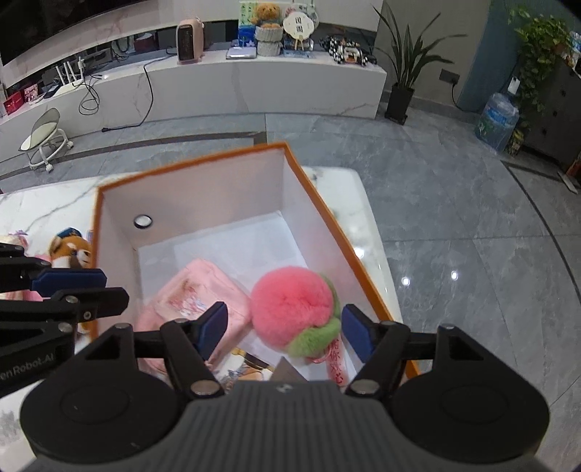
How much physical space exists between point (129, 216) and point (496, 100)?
2066mm

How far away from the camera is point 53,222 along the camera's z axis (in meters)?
0.340

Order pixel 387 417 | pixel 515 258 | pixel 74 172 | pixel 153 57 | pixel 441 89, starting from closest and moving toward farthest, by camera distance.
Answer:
1. pixel 387 417
2. pixel 515 258
3. pixel 74 172
4. pixel 153 57
5. pixel 441 89

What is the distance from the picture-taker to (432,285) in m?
0.788

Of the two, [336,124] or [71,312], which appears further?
[336,124]

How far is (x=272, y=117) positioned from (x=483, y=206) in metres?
1.149

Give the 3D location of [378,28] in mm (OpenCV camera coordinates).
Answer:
(530, -1241, 1124)

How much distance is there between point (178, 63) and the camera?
3.457 ft

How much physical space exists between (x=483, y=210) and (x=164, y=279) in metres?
1.321

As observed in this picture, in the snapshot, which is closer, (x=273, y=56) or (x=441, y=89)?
(x=273, y=56)

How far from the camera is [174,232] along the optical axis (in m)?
0.329

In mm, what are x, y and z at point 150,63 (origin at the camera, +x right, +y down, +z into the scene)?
(-725, -971, 1085)

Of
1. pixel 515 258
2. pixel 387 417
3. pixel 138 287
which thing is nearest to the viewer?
pixel 387 417

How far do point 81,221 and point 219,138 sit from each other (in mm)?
937

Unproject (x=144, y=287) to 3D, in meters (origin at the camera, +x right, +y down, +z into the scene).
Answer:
(-0.170, 0.051, 0.294)

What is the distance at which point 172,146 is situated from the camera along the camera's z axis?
1119 millimetres

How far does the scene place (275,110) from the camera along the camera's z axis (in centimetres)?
131.5

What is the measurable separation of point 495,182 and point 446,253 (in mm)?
808

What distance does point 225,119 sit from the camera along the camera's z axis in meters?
1.270

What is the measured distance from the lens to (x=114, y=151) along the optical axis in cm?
109.8

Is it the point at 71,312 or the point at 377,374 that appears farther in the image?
the point at 71,312

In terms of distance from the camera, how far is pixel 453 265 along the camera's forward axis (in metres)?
0.837

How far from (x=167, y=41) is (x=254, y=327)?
5.666 feet
